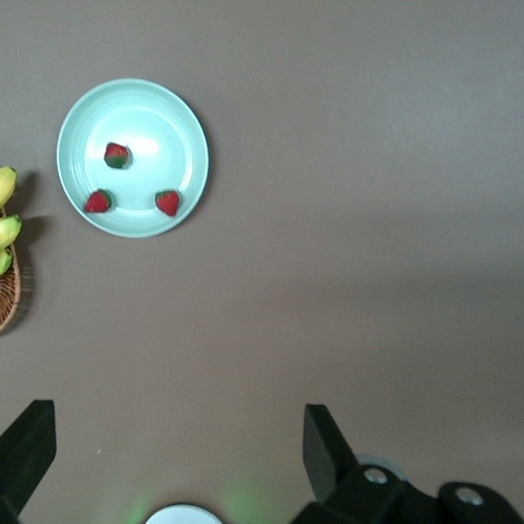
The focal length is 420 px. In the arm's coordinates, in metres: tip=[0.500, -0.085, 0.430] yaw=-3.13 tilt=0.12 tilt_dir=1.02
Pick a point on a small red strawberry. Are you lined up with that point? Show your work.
Small red strawberry: at (167, 199)
Spot straight below the gripper: (218, 253)
Error right in the image: about -0.063 m
Error up in the image: about 0.077 m
Image right, in the arm's axes = (cos(yaw), sin(yaw)) = (cos(-3.13), sin(-3.13)) = (-1.000, -0.012)
Image up, in the arm's axes = (-sin(yaw), cos(yaw)) = (0.012, -1.000)
Move = error right * image right + error up * image up = -0.063 * (-1.000, -0.012) + 0.077 * (0.012, -1.000) = (0.064, -0.076) m
Target = tip + move = (0.500, -0.085) + (0.064, -0.076) = (0.564, -0.161) m
Distance to move = sqrt(0.064^2 + (-0.076)^2) = 0.099 m
Lined up (within 0.02 m)? 0.099 >= 0.02, so no
